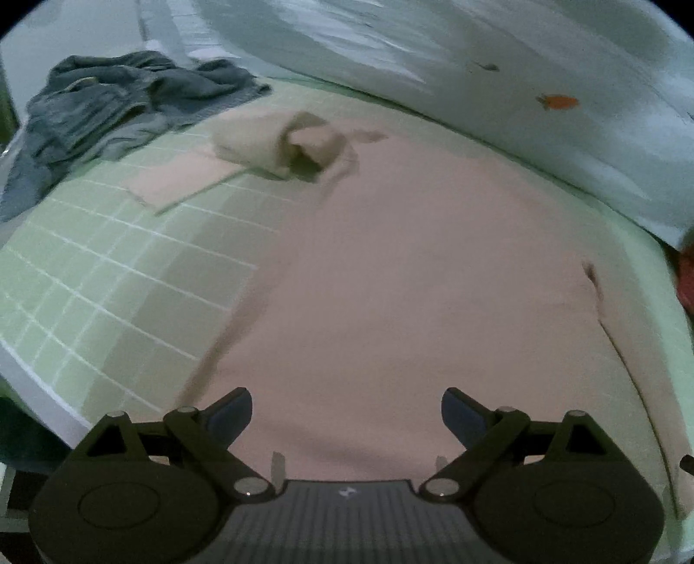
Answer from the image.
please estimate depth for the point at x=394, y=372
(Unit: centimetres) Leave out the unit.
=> 23.5
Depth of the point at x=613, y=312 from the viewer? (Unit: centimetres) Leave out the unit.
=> 32.3
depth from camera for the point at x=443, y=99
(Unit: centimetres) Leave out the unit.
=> 45.0
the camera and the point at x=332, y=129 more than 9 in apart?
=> yes
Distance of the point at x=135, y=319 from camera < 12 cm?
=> no
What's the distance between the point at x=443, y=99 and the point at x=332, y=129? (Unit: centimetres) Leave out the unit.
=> 27.6
